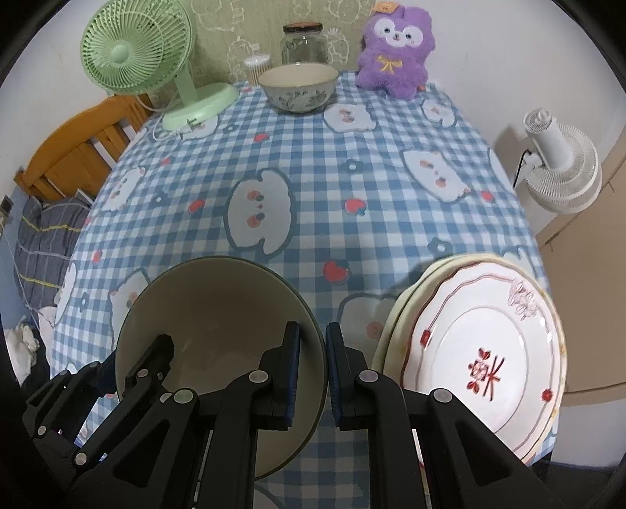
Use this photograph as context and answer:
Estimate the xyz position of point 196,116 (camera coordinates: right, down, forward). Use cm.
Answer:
(-21.1, -28.0, 34.3)

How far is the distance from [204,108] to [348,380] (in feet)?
1.577

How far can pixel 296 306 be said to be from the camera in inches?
4.67

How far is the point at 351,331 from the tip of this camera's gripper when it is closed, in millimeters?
76

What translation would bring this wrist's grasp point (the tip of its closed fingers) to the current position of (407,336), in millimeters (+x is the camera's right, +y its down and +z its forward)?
(62, 8, 16)

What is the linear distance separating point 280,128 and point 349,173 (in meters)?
0.142

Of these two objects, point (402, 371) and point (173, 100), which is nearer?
point (402, 371)

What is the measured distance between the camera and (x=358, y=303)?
8.10 inches

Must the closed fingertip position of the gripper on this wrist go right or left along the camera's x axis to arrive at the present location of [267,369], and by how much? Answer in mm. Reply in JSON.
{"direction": "left", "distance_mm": 17}

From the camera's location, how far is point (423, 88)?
1.231 ft

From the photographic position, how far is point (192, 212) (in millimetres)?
260

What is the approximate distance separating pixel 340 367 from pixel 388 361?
0.079 meters

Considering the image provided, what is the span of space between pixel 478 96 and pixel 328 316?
0.676 m

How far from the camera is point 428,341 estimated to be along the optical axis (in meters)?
0.139

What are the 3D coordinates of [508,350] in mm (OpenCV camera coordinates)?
(173, 72, 150)

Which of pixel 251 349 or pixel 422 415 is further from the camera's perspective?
pixel 251 349

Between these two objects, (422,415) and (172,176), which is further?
(172,176)

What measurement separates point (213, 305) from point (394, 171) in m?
0.249

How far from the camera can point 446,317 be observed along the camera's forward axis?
0.151 meters

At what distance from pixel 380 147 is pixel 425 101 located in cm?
20.5

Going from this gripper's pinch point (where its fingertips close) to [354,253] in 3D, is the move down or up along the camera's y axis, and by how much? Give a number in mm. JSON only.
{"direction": "up", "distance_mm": 51}

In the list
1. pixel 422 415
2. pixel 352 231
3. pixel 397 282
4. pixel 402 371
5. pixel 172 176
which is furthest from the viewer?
pixel 172 176

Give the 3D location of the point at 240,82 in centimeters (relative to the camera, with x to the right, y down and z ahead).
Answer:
(-16.3, -43.0, 41.5)

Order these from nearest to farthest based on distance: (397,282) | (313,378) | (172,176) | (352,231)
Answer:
(313,378)
(397,282)
(352,231)
(172,176)

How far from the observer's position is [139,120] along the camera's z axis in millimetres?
425

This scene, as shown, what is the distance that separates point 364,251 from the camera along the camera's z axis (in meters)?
0.226

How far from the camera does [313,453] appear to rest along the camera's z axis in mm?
155
